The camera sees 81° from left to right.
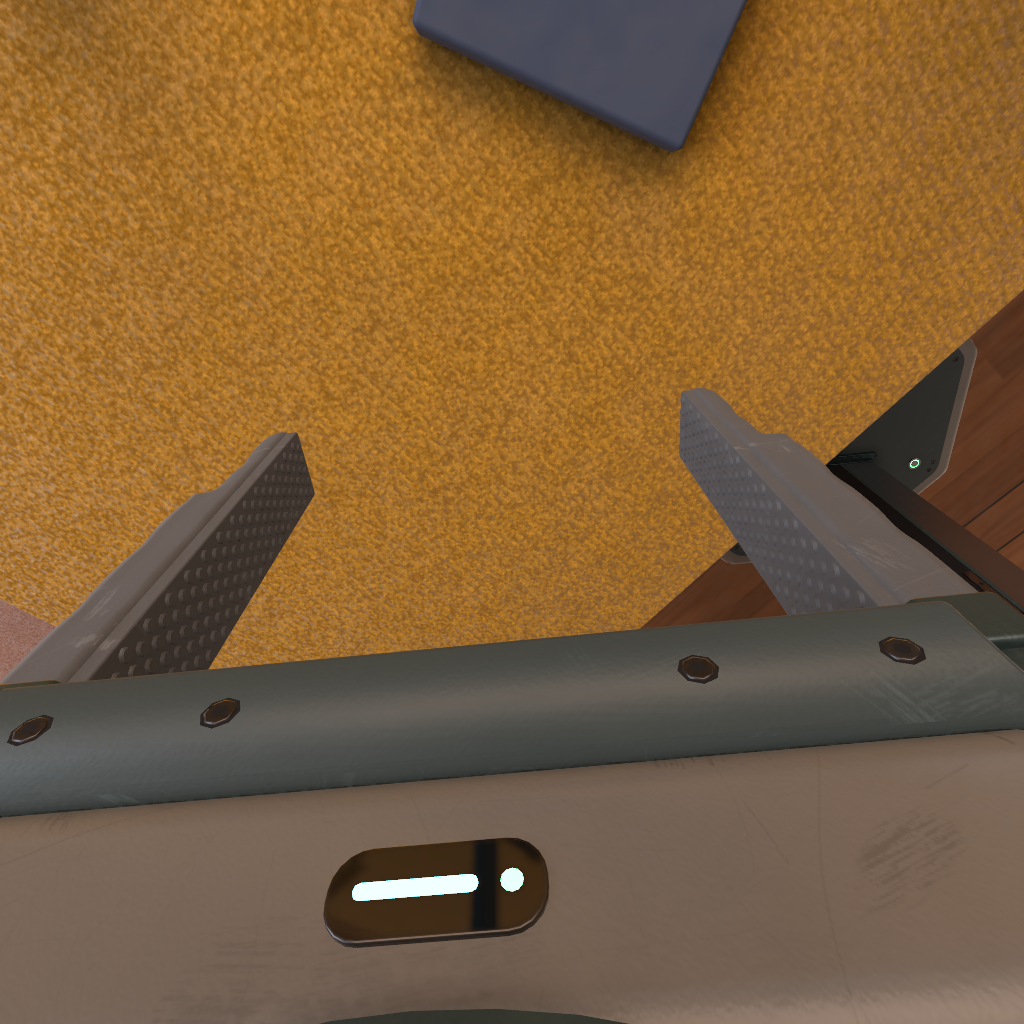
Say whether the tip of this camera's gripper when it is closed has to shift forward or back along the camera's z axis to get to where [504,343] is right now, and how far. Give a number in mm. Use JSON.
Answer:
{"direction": "forward", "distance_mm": 255}

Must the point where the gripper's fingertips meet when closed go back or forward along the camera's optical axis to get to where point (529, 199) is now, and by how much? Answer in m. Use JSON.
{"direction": "forward", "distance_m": 0.209}

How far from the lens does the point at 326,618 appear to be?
1.911 ft

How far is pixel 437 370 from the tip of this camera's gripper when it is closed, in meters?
0.28

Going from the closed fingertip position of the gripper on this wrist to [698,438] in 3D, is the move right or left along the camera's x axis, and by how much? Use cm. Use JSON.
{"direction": "right", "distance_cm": 6.4}

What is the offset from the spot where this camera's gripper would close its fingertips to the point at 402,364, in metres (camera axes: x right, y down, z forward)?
(-0.078, -0.092, 0.261)

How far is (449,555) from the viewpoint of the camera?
0.55 metres

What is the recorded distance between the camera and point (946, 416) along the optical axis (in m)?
1.04

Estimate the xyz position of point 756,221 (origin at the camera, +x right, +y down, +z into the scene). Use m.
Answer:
(0.173, -0.206, 0.425)

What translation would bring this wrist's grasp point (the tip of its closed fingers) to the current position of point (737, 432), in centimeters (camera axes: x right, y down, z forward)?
(6.8, 0.2, -4.6)

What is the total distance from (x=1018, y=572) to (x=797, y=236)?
0.60 m

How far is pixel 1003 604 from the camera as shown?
9.0cm

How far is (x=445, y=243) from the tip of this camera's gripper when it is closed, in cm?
28.0

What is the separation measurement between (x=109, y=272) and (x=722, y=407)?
456 millimetres

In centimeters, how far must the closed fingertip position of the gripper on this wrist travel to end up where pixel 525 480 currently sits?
31.1

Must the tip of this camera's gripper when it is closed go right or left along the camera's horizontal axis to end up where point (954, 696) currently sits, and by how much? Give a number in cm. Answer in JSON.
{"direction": "right", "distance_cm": 5.5}

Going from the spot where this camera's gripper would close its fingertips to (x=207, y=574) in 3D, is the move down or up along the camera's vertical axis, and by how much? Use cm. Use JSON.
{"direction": "down", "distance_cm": 3.8}

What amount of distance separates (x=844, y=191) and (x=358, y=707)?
492 millimetres

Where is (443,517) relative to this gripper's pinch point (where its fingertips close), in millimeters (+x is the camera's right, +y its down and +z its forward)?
(-54, 28, 326)

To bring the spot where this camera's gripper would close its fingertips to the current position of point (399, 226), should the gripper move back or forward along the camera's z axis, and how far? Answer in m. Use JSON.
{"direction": "forward", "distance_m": 0.215}
